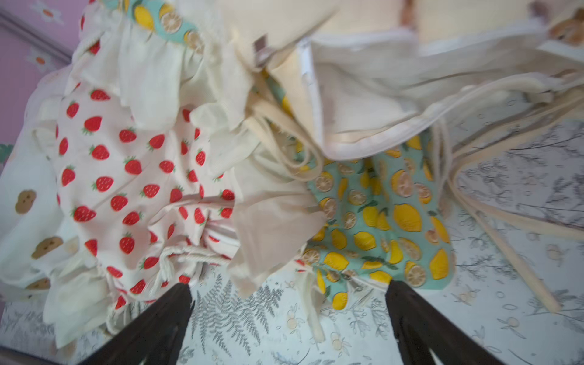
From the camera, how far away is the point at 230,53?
129mm

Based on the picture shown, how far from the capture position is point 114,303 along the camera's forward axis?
259 millimetres

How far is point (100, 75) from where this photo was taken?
231 millimetres

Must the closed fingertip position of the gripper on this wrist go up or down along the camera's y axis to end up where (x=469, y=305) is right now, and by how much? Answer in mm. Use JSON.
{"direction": "down", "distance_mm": 70}

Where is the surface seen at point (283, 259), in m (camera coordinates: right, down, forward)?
(-0.005, 0.063, 0.176)

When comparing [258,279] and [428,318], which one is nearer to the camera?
[428,318]

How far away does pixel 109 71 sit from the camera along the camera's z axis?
23.0 centimetres

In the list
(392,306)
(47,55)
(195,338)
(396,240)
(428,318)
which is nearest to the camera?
(428,318)

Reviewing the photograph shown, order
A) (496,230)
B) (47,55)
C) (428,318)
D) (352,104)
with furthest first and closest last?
(47,55), (496,230), (352,104), (428,318)

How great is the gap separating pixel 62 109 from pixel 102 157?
0.243 feet

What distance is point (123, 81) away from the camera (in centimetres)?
21.3

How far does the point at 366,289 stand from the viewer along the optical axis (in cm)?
24.3

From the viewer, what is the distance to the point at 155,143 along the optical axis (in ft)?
0.823

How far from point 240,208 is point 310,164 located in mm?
78

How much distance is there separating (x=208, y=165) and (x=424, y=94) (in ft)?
0.726

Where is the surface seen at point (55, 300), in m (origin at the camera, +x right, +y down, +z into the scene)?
(-0.277, 0.132, 0.242)

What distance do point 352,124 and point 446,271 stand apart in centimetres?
13.3

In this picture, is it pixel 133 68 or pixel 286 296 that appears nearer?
pixel 133 68

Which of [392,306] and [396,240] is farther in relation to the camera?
[396,240]

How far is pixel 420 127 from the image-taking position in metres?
0.152

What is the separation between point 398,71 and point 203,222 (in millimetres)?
236

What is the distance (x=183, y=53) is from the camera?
0.601 feet

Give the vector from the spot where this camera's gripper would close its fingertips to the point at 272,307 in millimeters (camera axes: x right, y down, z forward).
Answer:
(-22, 107, 178)

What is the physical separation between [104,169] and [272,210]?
19.8 cm

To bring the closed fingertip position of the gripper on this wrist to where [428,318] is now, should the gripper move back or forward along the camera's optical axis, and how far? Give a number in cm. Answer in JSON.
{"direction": "back", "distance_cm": 2.5}

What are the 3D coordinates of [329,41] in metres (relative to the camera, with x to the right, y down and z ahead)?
(0.021, -0.066, 0.103)

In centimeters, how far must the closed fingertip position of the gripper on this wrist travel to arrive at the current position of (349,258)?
12.0
